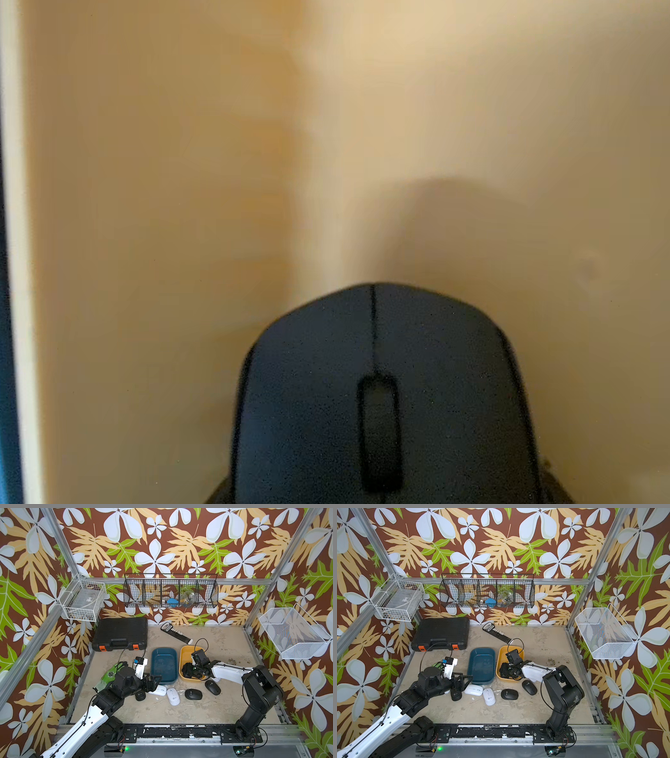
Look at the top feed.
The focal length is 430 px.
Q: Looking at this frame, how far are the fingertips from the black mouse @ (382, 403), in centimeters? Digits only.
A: 3.3
